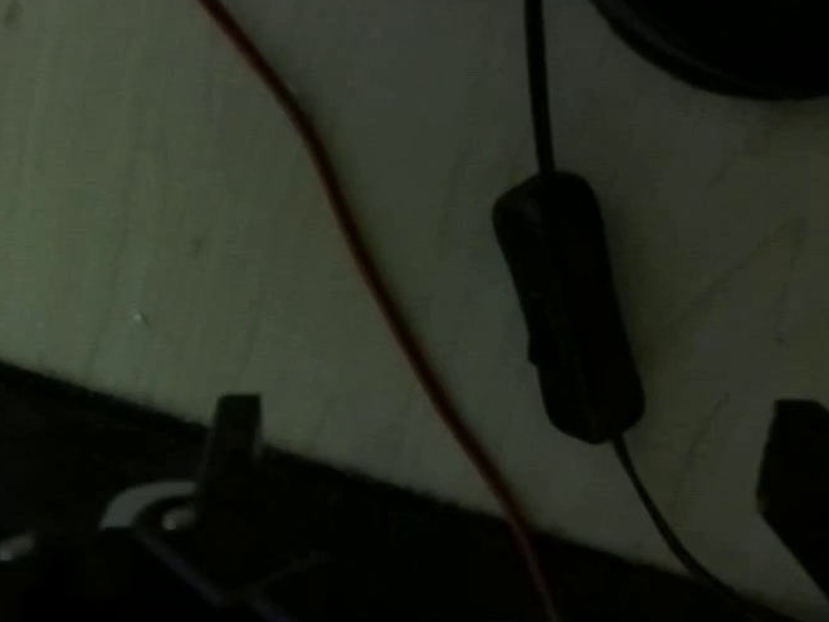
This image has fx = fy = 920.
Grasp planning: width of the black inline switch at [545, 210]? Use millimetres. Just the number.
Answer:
19
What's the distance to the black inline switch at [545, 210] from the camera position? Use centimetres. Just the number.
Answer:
18.5
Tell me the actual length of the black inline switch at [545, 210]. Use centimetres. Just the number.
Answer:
6.0
